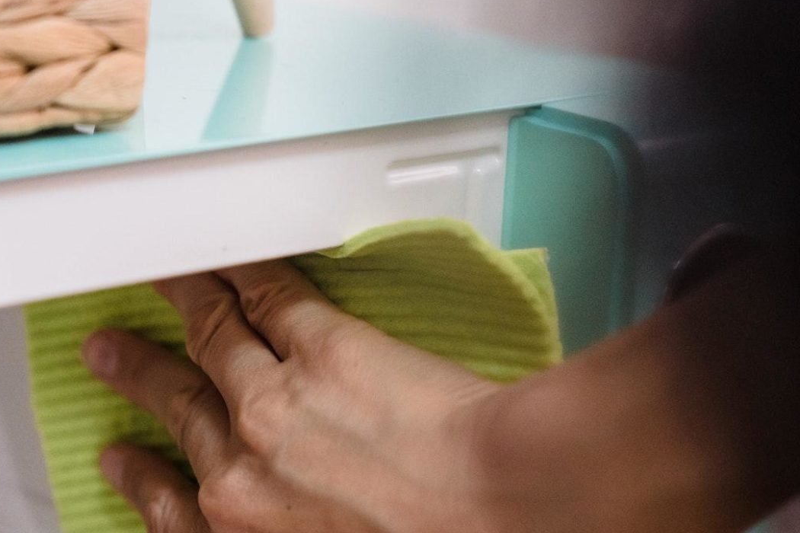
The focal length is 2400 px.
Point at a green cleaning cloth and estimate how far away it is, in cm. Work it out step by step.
Position in the image: (354, 278)
Edges: (39, 427), (543, 260)
Size in pixels = sqrt((543 - 39)^2 + (427 - 260)^2) = 531 px
Actual size: about 15.8 cm
Depth = focal length * actual size / size in pixels = 2400 * 15.8 / 531 = 71.4 cm
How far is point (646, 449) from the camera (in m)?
0.50
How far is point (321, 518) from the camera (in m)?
0.63
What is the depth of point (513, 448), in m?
0.55
